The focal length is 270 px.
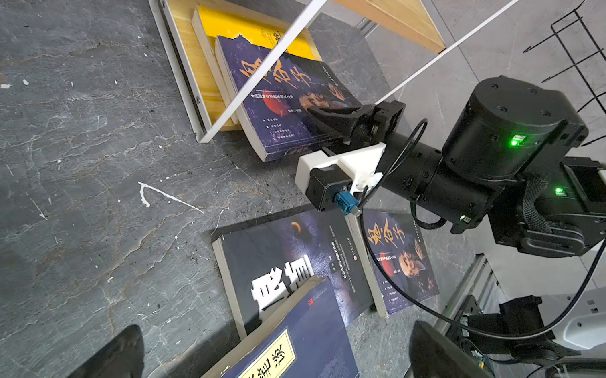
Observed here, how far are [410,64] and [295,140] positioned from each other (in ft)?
2.337

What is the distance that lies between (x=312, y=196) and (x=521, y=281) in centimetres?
80.2

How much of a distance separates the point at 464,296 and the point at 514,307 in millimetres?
142

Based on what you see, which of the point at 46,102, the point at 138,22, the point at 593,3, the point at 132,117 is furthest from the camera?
the point at 593,3

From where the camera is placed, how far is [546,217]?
9.45 inches

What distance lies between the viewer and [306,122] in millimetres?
327

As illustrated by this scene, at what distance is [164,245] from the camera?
24.2 cm

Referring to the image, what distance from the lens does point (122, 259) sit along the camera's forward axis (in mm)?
215

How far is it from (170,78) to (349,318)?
0.361m

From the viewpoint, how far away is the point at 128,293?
210 mm

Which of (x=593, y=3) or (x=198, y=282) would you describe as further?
(x=593, y=3)

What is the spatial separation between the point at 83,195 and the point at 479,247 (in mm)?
924

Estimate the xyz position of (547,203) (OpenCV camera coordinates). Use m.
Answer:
(0.199, 0.011, 0.241)

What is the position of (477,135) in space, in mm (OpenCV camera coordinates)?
(128, -37, 214)

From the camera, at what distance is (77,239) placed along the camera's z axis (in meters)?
0.200

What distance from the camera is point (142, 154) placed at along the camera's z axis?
0.260m

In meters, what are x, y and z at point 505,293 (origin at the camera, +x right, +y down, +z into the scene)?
(0.548, 0.270, 0.792)

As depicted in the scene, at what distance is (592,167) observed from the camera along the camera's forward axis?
0.255m

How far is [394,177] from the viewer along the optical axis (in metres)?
0.282

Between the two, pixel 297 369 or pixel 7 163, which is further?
pixel 297 369

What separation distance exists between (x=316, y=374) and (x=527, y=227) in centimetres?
23.2

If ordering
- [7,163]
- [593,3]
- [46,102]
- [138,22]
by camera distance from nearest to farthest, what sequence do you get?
1. [7,163]
2. [46,102]
3. [138,22]
4. [593,3]

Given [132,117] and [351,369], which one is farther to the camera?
[351,369]
